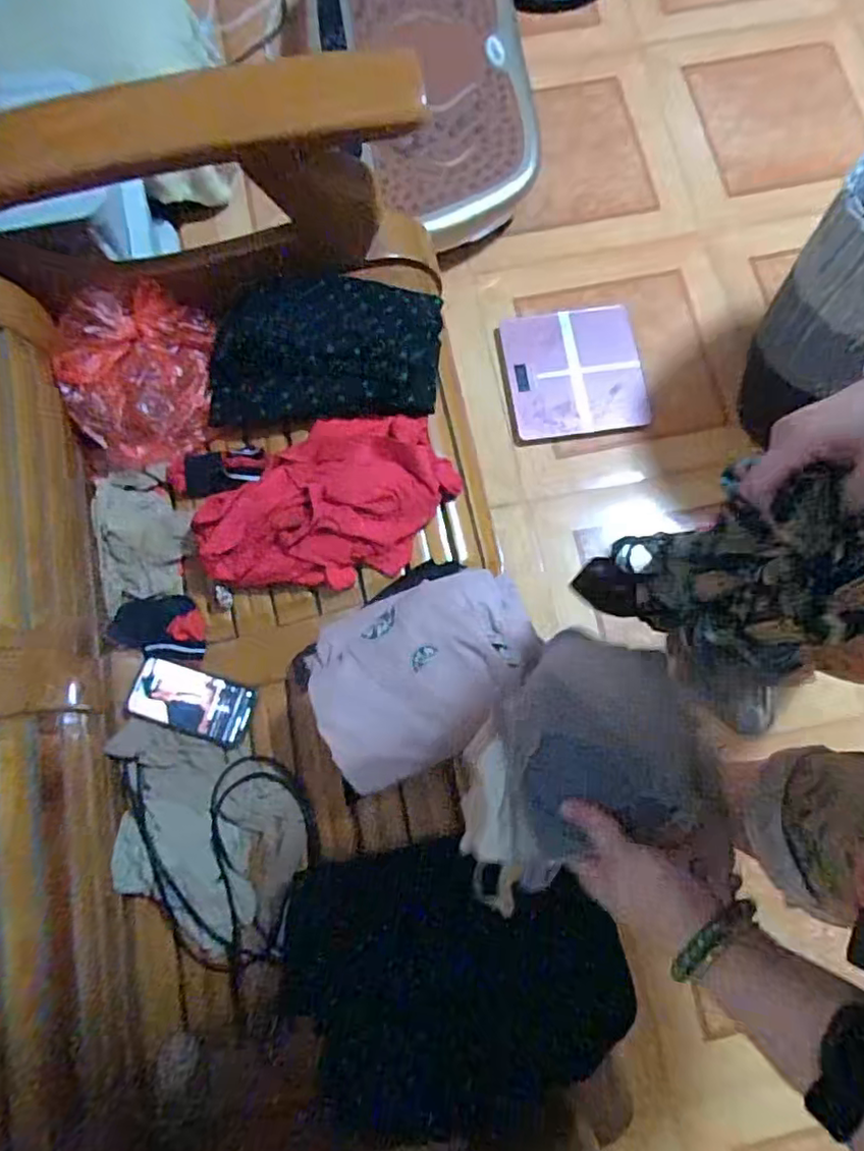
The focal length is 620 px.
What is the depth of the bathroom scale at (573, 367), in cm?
118.0
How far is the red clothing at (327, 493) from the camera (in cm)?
78.8
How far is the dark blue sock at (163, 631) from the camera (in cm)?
81.8
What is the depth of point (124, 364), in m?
0.779
